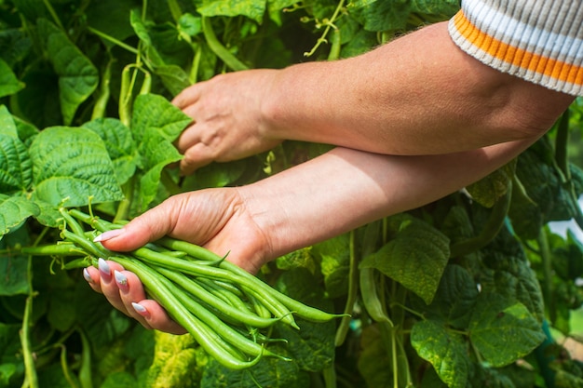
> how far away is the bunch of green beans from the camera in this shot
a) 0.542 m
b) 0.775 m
b
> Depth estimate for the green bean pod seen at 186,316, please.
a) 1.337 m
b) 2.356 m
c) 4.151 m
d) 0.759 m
d
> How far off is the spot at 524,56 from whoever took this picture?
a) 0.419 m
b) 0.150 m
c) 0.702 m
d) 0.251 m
c
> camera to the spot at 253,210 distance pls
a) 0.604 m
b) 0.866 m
b
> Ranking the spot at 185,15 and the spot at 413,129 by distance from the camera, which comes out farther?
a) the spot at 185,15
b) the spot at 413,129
a
